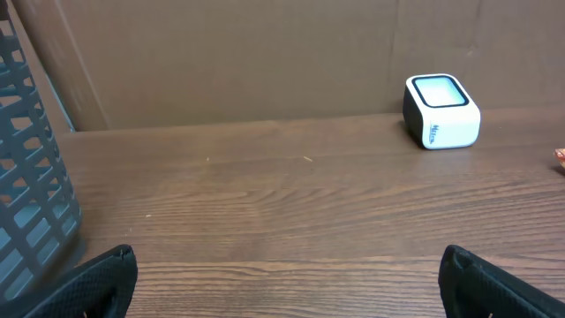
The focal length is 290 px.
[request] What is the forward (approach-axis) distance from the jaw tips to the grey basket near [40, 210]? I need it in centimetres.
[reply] 14.6 cm
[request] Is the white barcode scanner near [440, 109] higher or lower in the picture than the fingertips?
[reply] higher
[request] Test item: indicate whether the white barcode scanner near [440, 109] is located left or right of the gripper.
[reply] right
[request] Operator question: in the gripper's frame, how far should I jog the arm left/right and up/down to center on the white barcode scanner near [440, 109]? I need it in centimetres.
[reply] right: 24.4 cm, then down: 5.4 cm
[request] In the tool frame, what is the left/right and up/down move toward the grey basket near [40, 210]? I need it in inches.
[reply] left: 9.0 in, then down: 3.4 in
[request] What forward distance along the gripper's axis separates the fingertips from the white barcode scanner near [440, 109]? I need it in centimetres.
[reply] 36.6 cm
